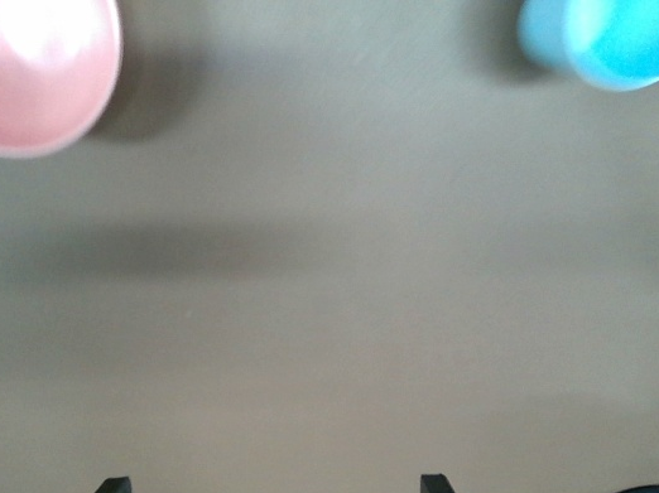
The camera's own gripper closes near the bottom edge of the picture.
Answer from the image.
The pink plate at 11,78 sits on which side of the fingers, left or right? Reply in plain English.
I'm going with left.
how far away is the pink plate at 11,78 from the camera in this shot
Reply in plain English.
0.298 meters, roughly.
For the hand to aim right at the pink plate at 11,78, up or down according to its camera? Reply in plain English.
Up, in the image.
